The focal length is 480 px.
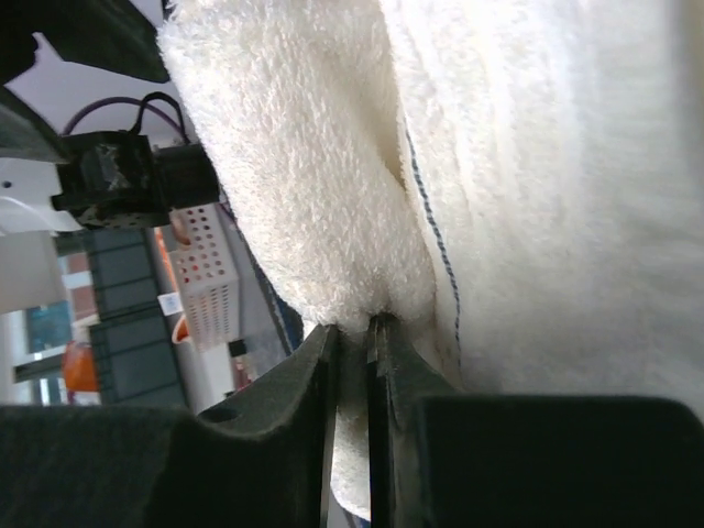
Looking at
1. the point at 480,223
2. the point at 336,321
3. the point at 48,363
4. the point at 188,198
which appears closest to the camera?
the point at 480,223

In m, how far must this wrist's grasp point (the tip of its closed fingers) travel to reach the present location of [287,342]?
0.296

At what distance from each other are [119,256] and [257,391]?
109.45 inches

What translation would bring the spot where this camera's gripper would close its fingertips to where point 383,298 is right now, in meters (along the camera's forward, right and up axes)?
(-0.016, 0.007, 0.009)

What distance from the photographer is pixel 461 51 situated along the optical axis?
97mm

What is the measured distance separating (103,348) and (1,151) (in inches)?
92.00

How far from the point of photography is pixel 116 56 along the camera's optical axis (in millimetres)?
157

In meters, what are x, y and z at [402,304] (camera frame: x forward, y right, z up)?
(0.134, 0.014, -0.011)

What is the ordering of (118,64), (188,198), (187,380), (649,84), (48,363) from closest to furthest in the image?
(649,84)
(118,64)
(188,198)
(187,380)
(48,363)

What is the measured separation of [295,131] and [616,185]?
0.249 feet

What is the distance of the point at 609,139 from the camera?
0.078m

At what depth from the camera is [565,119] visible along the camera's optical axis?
0.274ft

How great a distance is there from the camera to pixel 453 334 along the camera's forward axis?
0.424ft

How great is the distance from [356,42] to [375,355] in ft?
0.257

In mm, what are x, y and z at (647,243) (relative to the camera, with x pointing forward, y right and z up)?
(78, 51, 4)

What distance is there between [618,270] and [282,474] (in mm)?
67

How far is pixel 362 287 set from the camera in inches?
5.20

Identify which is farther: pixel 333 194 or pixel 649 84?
pixel 333 194

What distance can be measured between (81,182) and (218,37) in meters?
0.368

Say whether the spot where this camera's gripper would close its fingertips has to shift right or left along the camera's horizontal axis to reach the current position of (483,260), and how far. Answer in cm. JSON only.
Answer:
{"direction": "right", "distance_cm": 2.9}

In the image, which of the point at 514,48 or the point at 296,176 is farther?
the point at 296,176

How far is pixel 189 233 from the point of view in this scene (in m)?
0.679

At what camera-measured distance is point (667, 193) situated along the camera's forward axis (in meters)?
0.074

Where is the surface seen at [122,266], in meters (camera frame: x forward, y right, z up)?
(2.546, -1.185, -0.015)

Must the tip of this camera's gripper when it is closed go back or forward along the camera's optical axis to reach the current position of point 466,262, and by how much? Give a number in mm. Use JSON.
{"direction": "back", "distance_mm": 35}

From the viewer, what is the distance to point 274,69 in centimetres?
11.7

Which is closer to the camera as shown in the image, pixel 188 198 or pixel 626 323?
pixel 626 323
